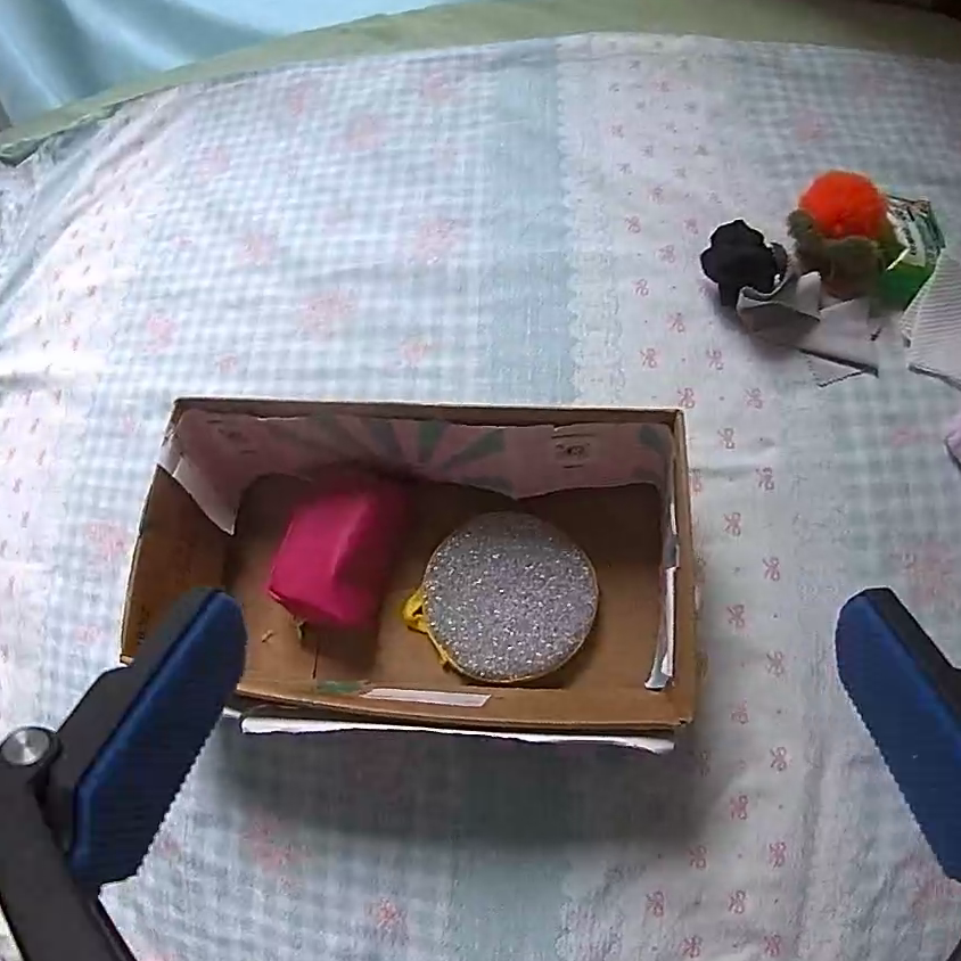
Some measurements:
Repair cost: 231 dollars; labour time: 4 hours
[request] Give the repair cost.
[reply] The repair cost is 231 dollars.
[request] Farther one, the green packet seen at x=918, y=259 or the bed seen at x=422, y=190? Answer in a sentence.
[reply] My answer is the bed.
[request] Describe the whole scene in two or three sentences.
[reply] A cardboard box sits on a pale blue and white cloth with pink patterns, and it holds a bright pink object and a round, glittery silver one. To the upper right is a small cluster of items, including a fluffy orange-red ball, something black and crumpled, and something green. Two blue-padded gripper fingers reach in from the left and right edges.
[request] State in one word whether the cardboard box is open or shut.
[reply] Open
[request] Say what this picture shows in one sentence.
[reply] A gripper with blue-padded fingers is over an open cardboard box holding a bright pink object and a round glittery silver item, on a patterned cloth.
